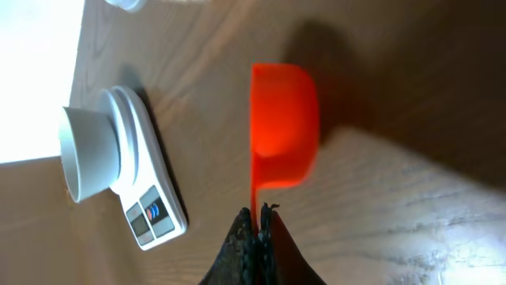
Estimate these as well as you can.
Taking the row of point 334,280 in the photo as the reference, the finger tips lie above it.
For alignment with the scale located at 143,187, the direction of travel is left.
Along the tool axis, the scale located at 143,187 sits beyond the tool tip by 0.19 meters.
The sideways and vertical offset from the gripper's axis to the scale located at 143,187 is 0.13 meters left and 0.11 meters down.
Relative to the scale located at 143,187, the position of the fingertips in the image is lower.
